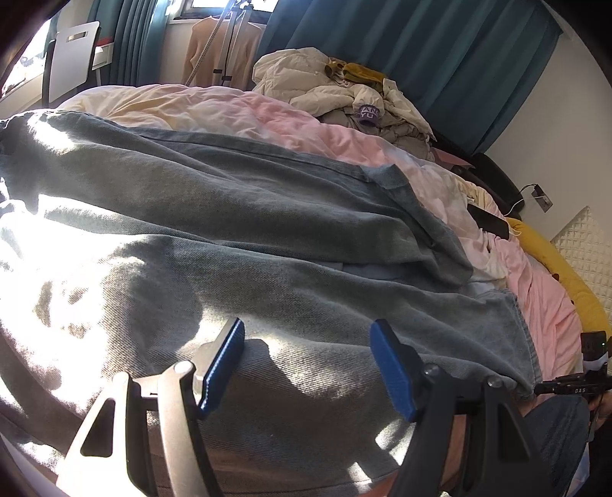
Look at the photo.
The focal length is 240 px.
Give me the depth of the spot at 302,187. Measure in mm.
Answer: roughly 279 mm
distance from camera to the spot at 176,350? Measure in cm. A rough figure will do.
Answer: roughly 10 cm
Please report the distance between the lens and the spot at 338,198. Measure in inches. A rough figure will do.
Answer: roughly 11 in
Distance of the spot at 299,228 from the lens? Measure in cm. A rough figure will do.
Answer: roughly 21 cm
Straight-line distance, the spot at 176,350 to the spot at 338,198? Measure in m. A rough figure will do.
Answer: roughly 0.25 m
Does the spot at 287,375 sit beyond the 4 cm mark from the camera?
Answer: yep
